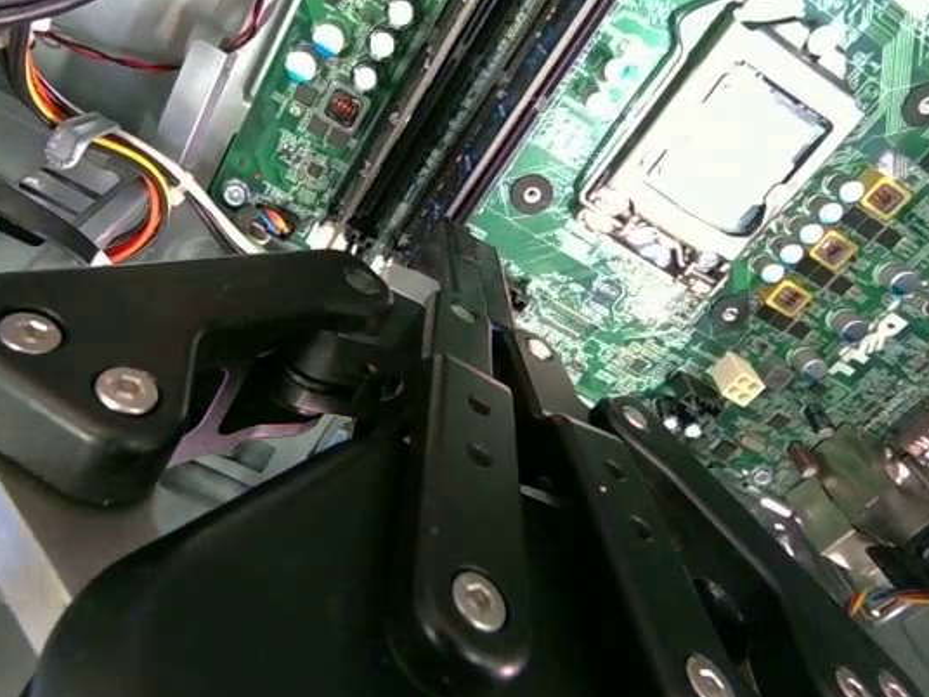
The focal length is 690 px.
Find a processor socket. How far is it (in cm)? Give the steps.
Location: (740, 117)
Edges: (650, 258), (787, 42)
Apparent size = √((787 - 650)² + (258 - 42)²) = 256 px
True size ≈ 6.6 cm
Depth = focal length · true size / apparent size = 690 · 6.6 / 256 = 17.8 cm
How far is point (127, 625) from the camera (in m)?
0.054
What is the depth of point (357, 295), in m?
0.112
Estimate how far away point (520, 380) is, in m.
0.116
